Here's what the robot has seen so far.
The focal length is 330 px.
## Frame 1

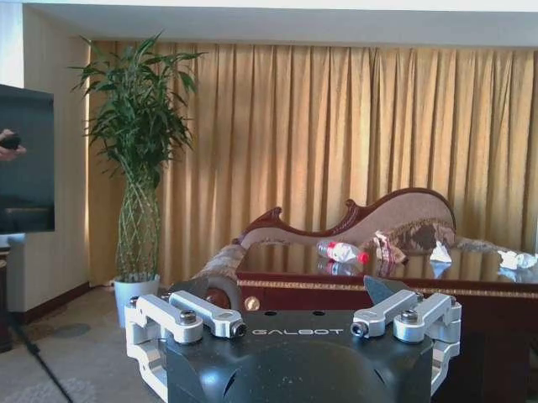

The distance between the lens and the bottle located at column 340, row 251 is 1.08 m.
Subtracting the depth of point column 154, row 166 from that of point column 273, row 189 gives 0.68 m.
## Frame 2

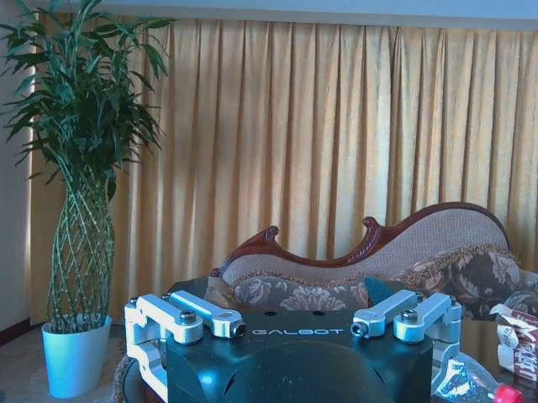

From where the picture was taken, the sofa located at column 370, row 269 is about 1.85 m away.
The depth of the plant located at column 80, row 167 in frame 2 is 1.73 m.
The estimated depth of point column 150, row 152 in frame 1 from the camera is 2.37 m.
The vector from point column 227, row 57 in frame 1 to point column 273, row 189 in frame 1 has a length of 1.29 m.
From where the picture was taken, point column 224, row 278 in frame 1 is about 1.64 m away.
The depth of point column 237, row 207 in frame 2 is 2.49 m.
